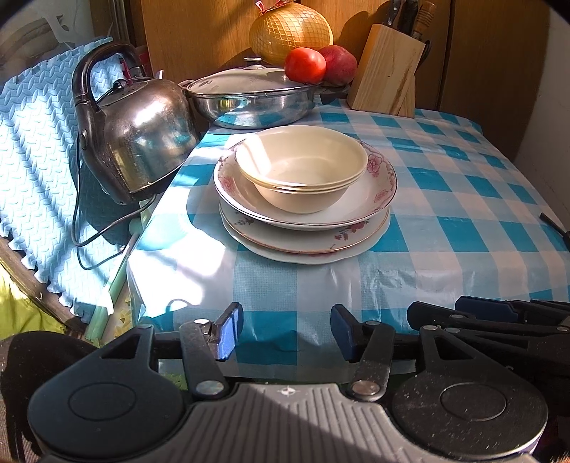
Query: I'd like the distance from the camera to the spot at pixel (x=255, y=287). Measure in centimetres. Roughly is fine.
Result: around 23cm
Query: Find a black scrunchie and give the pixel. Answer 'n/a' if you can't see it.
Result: n/a
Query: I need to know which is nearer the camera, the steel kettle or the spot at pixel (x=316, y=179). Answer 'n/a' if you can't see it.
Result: the spot at pixel (x=316, y=179)
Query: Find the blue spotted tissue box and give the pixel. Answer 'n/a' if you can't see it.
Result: n/a
